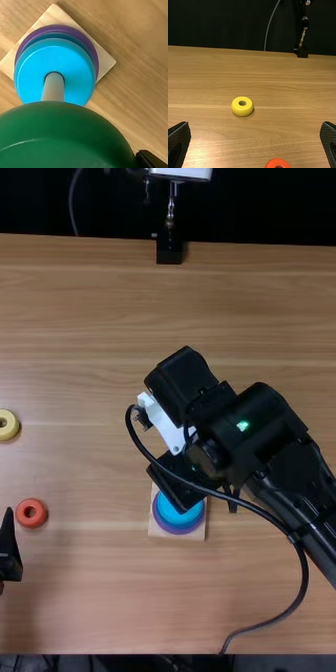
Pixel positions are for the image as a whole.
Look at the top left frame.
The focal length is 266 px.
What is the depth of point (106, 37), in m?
0.269
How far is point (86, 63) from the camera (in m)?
0.197
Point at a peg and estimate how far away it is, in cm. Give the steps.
Pixel: (53, 87)
Edges: (43, 86), (64, 86)
Size in pixels = 64 − 43 = 21 px
Real size ≈ 1.4 cm
Depth = focal length × real size / size in pixels = 266 × 1.4 / 21 = 17.7 cm
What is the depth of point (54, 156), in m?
0.074
